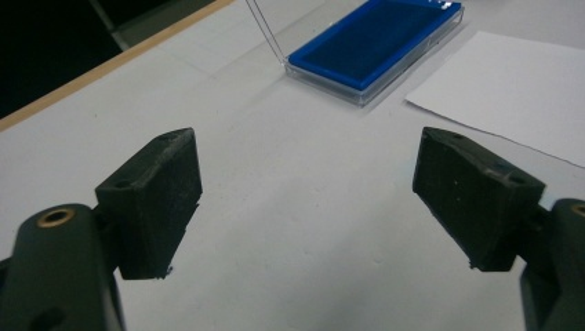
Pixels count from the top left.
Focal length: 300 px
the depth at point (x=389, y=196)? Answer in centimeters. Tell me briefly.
Seen from the camera, point (x=389, y=196) lies at a depth of 17 centimeters.
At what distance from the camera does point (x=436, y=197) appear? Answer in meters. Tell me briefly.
The distance from the camera to point (x=436, y=197) is 0.09 meters.
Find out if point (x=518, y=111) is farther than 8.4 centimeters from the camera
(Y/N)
Y.
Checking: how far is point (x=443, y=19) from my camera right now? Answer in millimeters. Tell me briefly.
The z-distance from the camera to point (x=443, y=19) is 247 millimeters.
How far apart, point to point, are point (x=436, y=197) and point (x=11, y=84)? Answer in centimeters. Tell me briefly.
The distance of point (x=436, y=197) from point (x=11, y=84) is about 190 centimeters.
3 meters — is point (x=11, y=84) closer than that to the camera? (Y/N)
Y.
